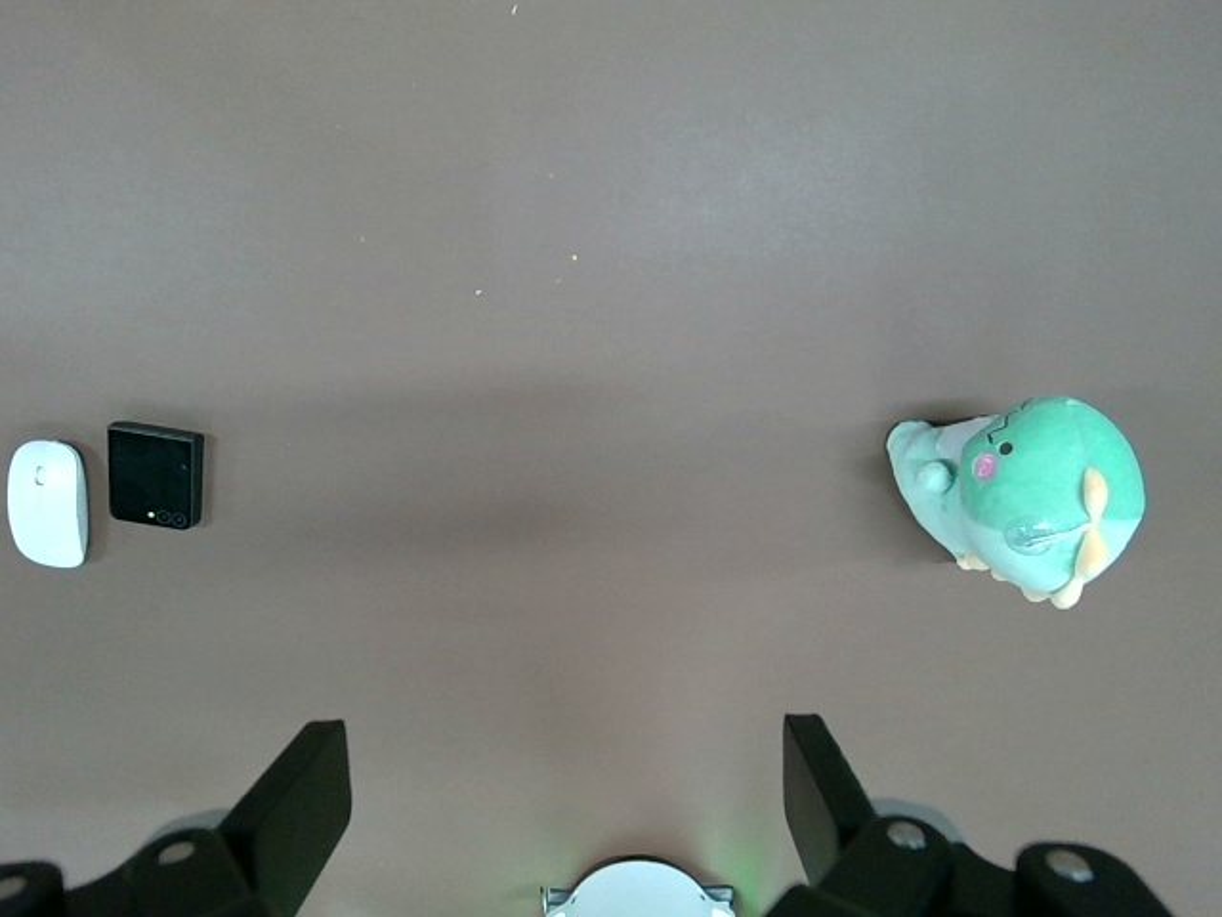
To check whether a tray fits between them, you run a ruler from the white mouse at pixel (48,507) toward the mint-green plush toy. Which way in the picture does it point, right or left? Answer: right
Rotate the picture 90 degrees clockwise. Does the mint-green plush toy end up below or above the white mouse? Answer: below
